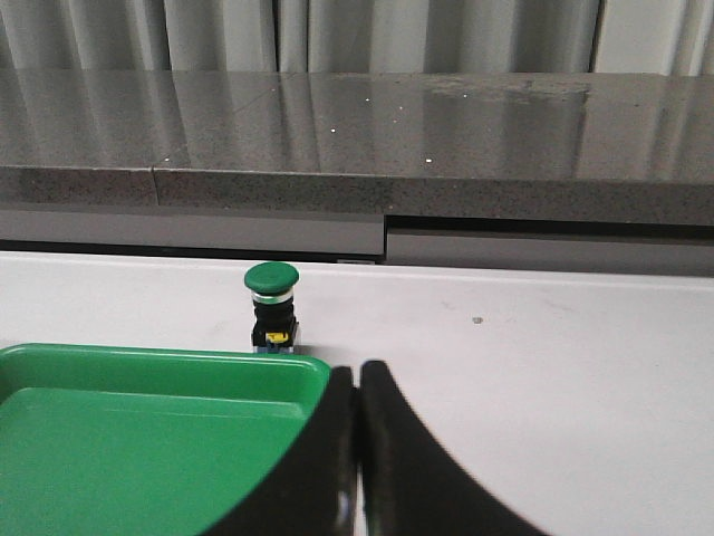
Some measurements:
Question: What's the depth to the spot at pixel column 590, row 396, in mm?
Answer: Approx. 385mm.

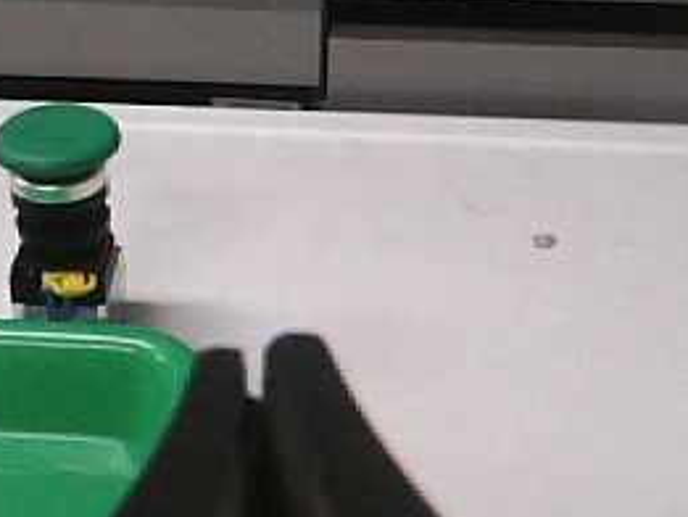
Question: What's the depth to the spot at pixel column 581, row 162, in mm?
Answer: Approx. 525mm.

